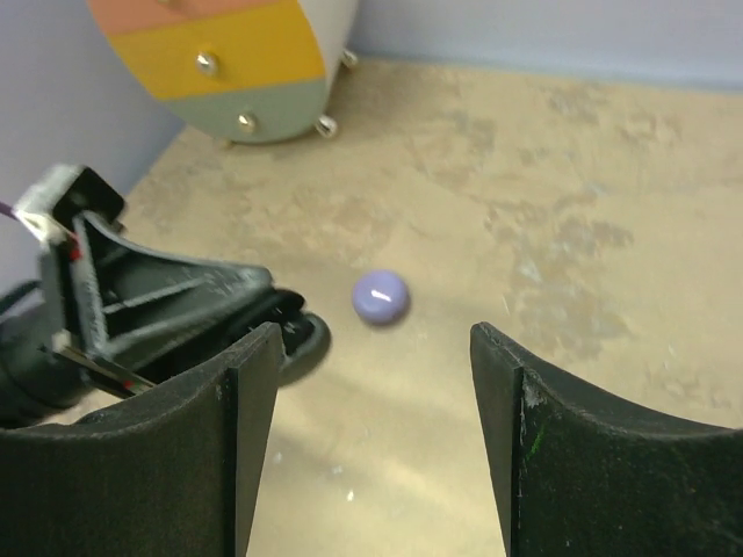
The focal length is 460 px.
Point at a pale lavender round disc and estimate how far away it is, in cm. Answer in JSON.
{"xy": [380, 298], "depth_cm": 40.1}
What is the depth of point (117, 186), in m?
0.64
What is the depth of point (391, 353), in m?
0.39
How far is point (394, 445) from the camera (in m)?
0.36
